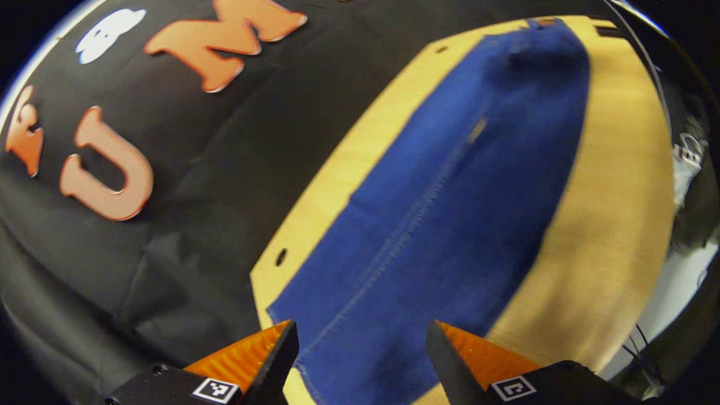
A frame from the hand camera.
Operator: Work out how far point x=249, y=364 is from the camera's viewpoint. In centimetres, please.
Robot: approximately 8.1 cm
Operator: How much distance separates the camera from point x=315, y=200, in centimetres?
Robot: approximately 67.9 cm
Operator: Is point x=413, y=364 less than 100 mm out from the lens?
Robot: no
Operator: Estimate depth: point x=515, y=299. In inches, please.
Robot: approximately 7.5 in
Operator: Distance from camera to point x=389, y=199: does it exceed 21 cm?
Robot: yes
